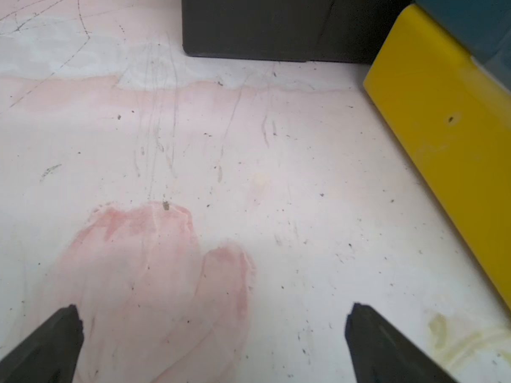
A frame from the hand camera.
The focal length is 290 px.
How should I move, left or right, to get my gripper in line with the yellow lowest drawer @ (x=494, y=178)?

Right.

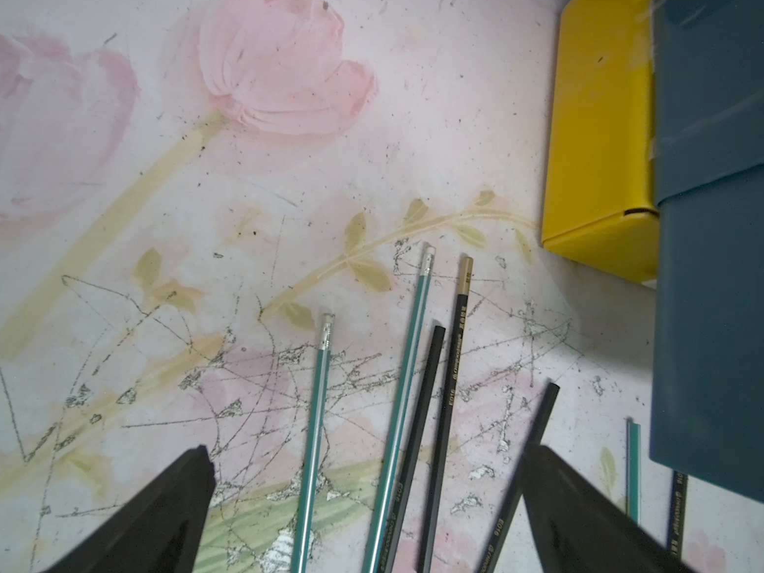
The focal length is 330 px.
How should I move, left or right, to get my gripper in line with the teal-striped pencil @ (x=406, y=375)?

Right.

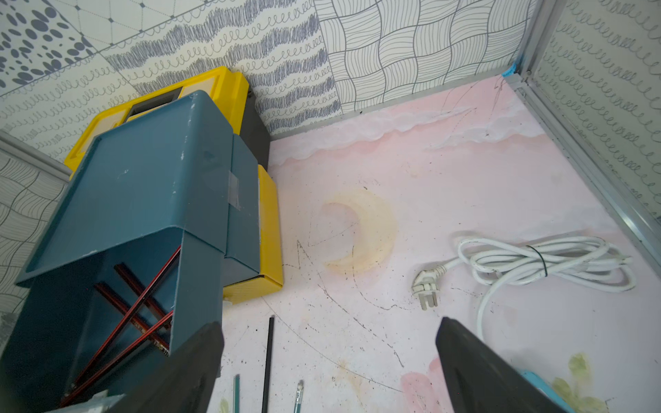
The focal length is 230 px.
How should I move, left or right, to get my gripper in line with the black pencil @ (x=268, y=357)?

Left.

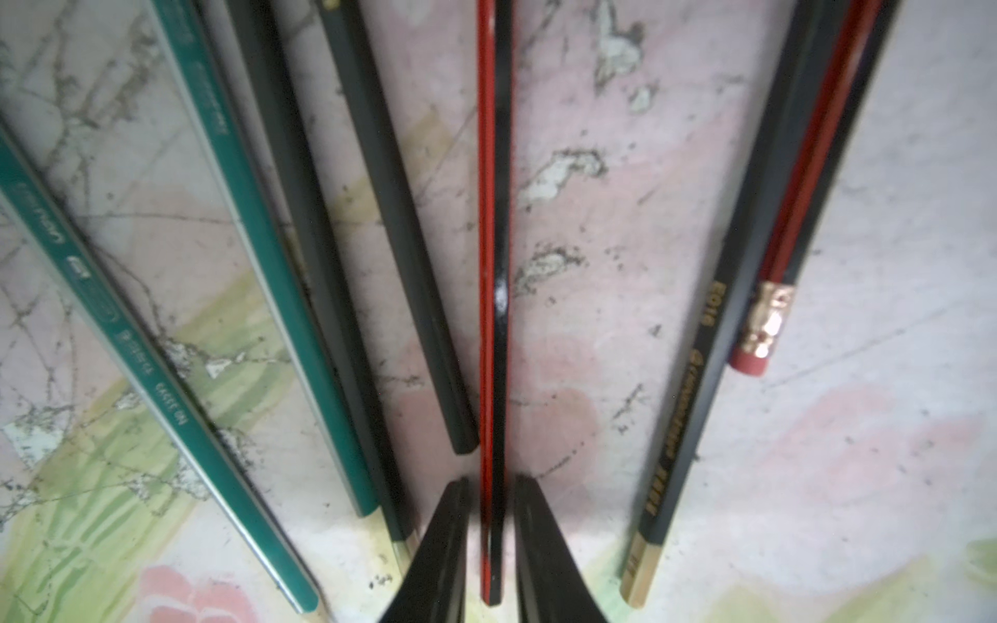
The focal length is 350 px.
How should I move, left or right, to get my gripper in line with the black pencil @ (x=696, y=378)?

Right.

